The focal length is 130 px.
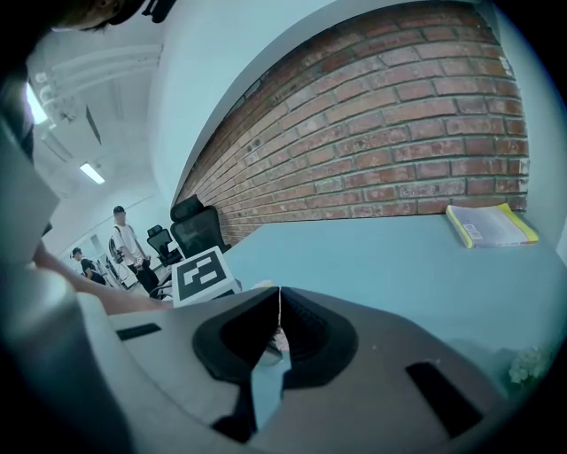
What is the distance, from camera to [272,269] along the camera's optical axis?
402 millimetres

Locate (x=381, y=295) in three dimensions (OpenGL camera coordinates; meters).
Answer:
(0.182, -0.134, -0.194)

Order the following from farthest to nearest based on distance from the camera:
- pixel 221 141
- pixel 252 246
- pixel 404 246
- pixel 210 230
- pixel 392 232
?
pixel 210 230, pixel 221 141, pixel 252 246, pixel 392 232, pixel 404 246

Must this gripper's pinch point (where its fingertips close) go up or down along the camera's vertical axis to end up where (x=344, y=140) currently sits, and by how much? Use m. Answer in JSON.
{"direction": "up", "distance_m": 0.328}

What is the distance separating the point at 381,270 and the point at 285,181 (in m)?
0.514

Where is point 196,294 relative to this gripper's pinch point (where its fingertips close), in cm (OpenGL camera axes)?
(-6.9, -1.1, 0.8)

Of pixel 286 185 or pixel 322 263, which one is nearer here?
pixel 322 263

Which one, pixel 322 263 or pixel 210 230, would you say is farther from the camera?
pixel 210 230

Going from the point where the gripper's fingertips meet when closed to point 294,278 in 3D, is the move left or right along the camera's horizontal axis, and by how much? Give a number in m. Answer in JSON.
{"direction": "right", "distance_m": 0.039}

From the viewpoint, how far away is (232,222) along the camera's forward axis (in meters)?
1.163

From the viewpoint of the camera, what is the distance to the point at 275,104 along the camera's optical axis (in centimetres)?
44.7

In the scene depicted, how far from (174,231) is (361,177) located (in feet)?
4.764

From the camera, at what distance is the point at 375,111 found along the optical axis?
0.921 feet

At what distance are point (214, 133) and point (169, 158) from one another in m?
1.014

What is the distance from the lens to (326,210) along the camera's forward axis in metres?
0.556

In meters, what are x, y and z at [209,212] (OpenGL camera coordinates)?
(-0.636, 0.090, -1.091)

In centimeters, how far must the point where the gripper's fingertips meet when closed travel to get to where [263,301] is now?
2.3

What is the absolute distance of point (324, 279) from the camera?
290mm

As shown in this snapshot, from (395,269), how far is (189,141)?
4.040 ft

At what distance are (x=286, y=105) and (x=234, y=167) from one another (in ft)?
1.640

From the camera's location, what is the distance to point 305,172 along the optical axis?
0.532 meters

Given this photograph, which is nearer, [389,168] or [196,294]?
[196,294]

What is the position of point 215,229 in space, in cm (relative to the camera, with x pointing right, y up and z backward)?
(-58.6, -5.9, -111.1)

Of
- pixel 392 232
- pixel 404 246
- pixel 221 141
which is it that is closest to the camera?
pixel 404 246

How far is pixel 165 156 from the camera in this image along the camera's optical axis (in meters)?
1.348

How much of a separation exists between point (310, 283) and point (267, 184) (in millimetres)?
543

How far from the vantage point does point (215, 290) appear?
104mm
